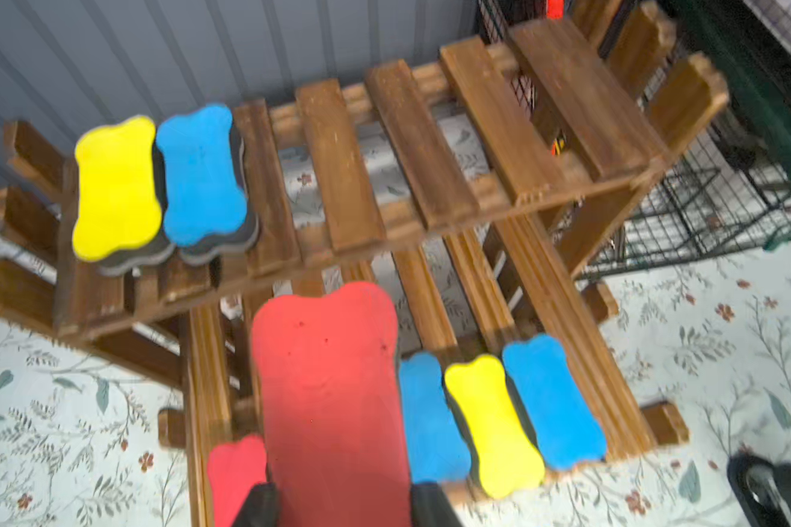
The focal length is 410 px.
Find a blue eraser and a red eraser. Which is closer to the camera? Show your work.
Blue eraser: pixel (571, 436), depth ~ 22.9 cm
Red eraser: pixel (322, 341), depth ~ 9.5 cm
Comparison: 9.5 < 22.9
Closer to the camera: red eraser
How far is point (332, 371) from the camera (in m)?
0.093
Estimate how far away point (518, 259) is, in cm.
29.2
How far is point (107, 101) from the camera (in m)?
0.486
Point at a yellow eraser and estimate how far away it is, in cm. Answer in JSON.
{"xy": [510, 466], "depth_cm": 22.3}
